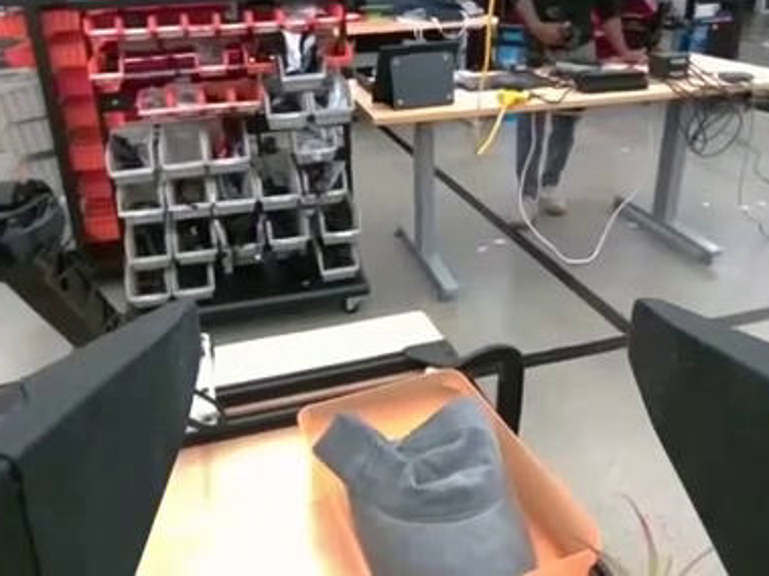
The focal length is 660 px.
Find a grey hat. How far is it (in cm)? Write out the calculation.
Position in the image: (433, 497)
Edge pixels: (354, 519), (504, 470)
Size in the image = √((504 - 354)² + (519 - 470)²) = 158 px
Physical size ≈ 13.2 cm
Depth = focal length × physical size / size in the image = 660 × 13.2 / 158 = 55.1 cm
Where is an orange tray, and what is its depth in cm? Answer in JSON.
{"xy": [396, 404], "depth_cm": 72.1}
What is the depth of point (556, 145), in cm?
325.1
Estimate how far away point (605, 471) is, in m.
1.780
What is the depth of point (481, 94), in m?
2.514
